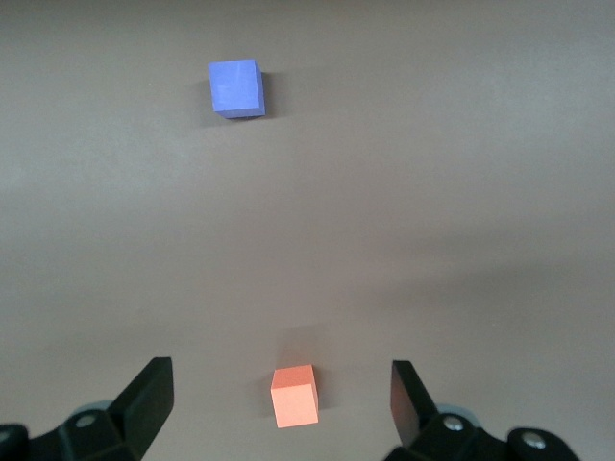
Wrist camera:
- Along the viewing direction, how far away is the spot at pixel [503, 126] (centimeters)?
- ~53.3 centimetres
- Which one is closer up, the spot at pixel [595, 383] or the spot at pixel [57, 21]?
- the spot at pixel [57, 21]
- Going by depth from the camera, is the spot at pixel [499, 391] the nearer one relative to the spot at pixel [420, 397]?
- no
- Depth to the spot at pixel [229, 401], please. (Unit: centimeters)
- ~60.3 centimetres
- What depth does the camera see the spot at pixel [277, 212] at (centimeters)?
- ~55.3 centimetres
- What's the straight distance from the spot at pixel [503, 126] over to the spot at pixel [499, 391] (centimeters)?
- ~41.8 centimetres
